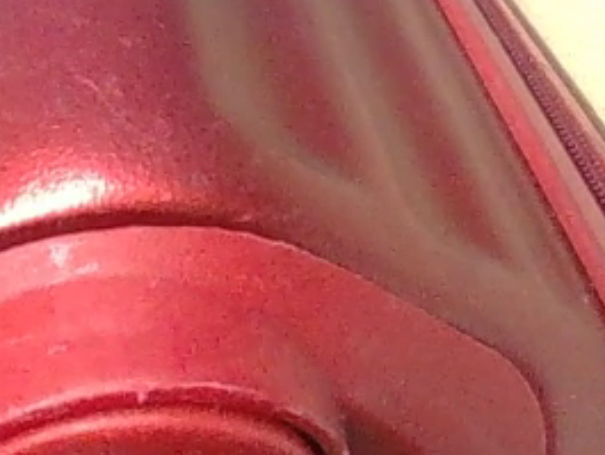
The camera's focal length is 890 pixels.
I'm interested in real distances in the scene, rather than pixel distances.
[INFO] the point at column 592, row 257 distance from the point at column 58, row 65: 3.5 inches
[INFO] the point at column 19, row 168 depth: 3.3 inches
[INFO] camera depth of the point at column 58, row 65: 3.7 inches
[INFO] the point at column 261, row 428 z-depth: 3.1 inches
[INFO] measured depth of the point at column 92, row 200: 3.2 inches
